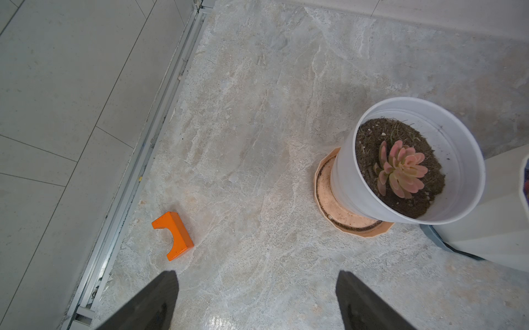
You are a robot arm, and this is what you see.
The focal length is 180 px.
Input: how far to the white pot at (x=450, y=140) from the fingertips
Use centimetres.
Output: 26.1 cm
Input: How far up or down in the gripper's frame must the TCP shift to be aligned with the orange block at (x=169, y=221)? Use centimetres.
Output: down 9.0 cm
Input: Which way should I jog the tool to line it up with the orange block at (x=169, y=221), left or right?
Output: left
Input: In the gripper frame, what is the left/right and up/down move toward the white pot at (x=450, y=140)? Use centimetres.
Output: right 21.9 cm; up 2.5 cm
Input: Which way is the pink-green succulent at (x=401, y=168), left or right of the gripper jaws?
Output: right
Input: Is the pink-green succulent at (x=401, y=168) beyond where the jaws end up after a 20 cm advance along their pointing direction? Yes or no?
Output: no
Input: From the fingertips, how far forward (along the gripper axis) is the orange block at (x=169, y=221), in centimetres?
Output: 14.6 cm
